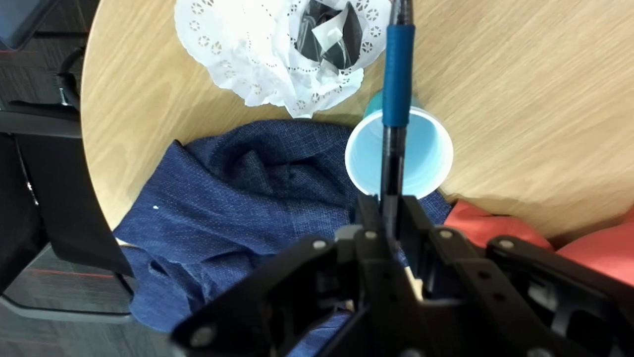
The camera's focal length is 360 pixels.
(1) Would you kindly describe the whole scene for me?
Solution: A black gripper holds a dark pen with a blue section above a light blue cup on a wooden table. Dark blue denim fabric lies near the cup, with something reddish-orange on the other side and a white lacy doily holding a small dark item at the top. Part of a black chair can be seen beyond the table's edge on the left.
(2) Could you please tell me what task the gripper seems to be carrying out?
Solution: The gripper seems to be holding a pen over a cup, perhaps to place it in or take it out.
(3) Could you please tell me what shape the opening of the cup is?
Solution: The opening of the cup is round.
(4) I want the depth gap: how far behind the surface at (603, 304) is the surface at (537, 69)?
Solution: 29.8 cm
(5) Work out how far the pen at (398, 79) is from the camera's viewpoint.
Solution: 14.6 cm
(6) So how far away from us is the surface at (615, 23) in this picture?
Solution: 36.2 cm
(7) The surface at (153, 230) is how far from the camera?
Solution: 53.0 cm
